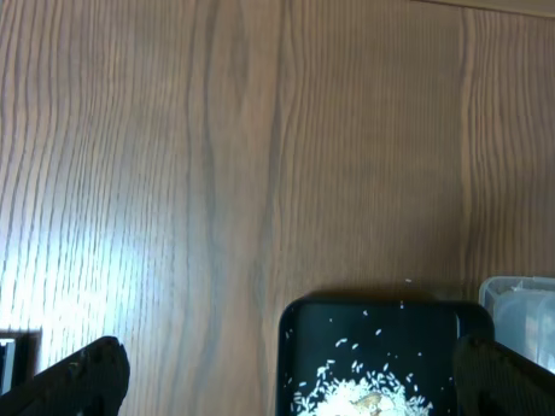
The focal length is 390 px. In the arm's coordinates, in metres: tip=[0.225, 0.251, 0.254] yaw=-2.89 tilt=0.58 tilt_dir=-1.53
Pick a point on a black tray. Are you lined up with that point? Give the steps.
Black tray: pixel (422, 327)
Going straight down, the gripper lands at: (245, 286)
Error right in the image ≈ 0.168 m
Error up in the image ≈ -0.037 m
Image right, in the arm's axes = (cos(yaw), sin(yaw)) = (cos(-2.89), sin(-2.89)) = (-0.969, -0.249)
Image up, in the arm's axes = (-sin(yaw), cos(yaw)) = (0.249, -0.969)
Move = error right × image right + error up × image up = 0.168 × (-0.969, -0.249) + (-0.037) × (0.249, -0.969) = (-0.172, -0.006) m
Goal = tip + move = (0.225, 0.251) + (-0.172, -0.006) = (0.053, 0.245) m
Length of the move = √((-0.172)² + (-0.006)²) = 0.172 m
Lined up (within 0.02 m)? 0.172 ≥ 0.02, so no
